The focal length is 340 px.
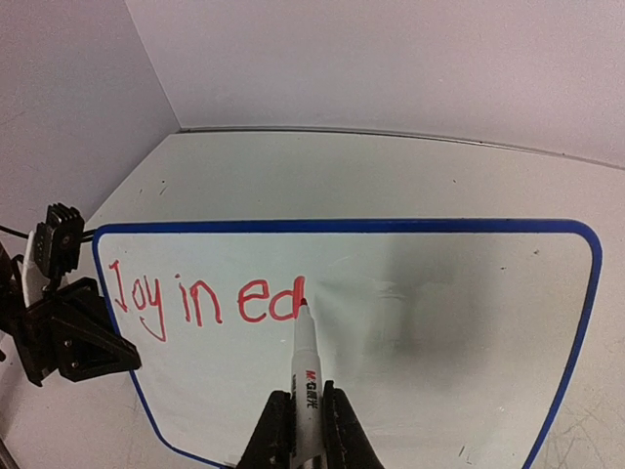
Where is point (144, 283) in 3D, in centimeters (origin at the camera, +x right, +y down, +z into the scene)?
(-10.0, 2.9, 19.1)

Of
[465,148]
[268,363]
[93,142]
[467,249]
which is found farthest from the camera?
[93,142]

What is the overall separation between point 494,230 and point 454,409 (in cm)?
10.2

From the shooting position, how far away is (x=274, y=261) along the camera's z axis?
161mm

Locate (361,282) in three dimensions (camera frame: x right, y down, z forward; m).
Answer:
(0.026, 0.021, 0.152)

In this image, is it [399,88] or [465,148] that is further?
[399,88]

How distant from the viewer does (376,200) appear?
44.3 centimetres

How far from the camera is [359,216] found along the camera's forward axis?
16.98 inches

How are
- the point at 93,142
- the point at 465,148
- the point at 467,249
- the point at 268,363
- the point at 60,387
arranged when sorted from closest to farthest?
the point at 467,249 → the point at 268,363 → the point at 60,387 → the point at 465,148 → the point at 93,142

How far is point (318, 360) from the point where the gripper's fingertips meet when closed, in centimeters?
1.4

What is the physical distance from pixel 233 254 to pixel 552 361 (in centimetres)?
17.5

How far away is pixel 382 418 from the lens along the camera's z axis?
0.17 meters

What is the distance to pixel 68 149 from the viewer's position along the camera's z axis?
21.29 inches

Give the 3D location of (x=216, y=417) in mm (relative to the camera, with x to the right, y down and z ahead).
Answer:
(-64, 130, 213)

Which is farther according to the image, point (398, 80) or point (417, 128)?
point (417, 128)

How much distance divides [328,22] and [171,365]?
1.711 ft

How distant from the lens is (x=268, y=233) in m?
0.16

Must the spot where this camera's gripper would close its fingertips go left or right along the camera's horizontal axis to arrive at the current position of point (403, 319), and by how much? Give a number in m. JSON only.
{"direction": "right", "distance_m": 0.044}

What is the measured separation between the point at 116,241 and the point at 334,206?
31.0 centimetres

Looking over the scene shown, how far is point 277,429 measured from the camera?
69 mm

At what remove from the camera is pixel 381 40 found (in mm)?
457

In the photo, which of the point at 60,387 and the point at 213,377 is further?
the point at 60,387

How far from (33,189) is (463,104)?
0.77m

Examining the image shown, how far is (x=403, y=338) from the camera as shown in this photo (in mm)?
154

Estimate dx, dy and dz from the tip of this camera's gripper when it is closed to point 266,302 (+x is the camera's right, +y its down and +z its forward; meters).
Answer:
(-0.022, -0.017, 0.076)

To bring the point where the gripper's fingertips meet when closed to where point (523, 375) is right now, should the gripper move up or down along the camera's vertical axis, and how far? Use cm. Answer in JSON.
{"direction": "down", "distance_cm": 2.1}

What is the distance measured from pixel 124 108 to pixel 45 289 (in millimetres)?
571
